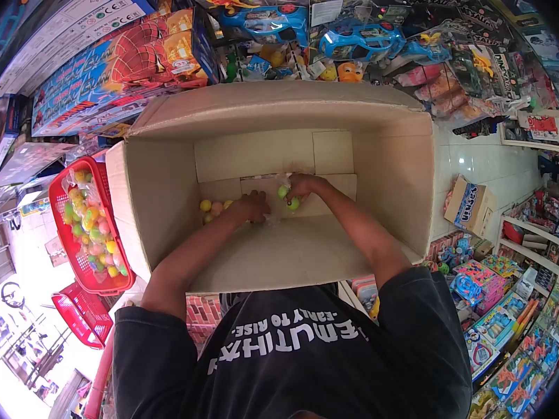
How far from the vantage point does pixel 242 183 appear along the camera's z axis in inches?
25.92

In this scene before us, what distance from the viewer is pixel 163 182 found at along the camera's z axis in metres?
0.460

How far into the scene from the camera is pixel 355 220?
1.237 ft

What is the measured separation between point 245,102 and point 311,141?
0.409 meters

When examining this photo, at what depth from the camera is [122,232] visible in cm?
34.6

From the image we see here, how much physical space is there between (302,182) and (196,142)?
0.349m

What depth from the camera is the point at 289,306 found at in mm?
298

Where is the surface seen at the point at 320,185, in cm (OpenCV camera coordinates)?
(9.3, -5.4, 48.3)

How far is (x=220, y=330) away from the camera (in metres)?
0.272

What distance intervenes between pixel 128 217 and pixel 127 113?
262mm

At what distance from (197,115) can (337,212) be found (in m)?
0.309

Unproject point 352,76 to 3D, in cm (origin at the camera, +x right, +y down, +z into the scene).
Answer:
(27.2, -48.8, 64.9)

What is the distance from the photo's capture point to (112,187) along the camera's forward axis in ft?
1.071

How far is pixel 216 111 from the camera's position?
26.2 centimetres

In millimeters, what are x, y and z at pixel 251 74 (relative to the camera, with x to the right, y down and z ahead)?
(-76, -388, 527)

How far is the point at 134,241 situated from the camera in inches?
12.12

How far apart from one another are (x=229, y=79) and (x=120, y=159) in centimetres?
43.3
